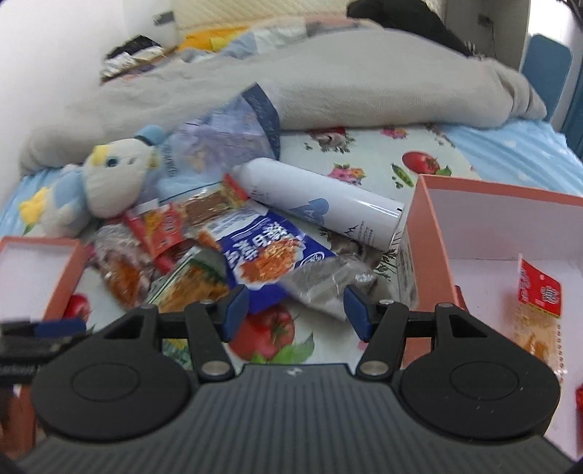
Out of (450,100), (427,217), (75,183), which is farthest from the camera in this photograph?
(450,100)

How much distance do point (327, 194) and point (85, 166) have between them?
0.37 metres

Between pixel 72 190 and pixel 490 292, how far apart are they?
1.912ft

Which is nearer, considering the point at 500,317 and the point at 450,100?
the point at 500,317

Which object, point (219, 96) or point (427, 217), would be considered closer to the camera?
point (427, 217)

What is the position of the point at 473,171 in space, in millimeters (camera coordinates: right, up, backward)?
(306, 92, -389)

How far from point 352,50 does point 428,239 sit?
1.983 feet

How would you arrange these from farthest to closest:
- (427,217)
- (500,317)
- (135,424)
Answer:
(500,317), (427,217), (135,424)

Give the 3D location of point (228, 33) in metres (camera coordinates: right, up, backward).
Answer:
(-0.392, 1.112, -1.247)

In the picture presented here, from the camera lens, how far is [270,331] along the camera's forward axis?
0.25 metres

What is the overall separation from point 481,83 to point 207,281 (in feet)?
2.36

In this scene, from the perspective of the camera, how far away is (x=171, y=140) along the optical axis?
36.4cm

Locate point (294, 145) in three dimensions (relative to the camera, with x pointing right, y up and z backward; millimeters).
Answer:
(-3, 143, -467)

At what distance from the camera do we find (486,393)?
39mm

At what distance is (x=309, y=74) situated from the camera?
1.653 ft

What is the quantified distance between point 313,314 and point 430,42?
2.813 feet

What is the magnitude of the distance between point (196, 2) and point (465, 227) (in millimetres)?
1944

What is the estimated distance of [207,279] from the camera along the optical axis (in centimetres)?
26.5

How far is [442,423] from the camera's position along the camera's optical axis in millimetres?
35

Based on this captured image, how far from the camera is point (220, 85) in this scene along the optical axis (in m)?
0.51

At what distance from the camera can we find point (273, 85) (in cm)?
37.5

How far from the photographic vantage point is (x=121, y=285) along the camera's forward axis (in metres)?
0.26
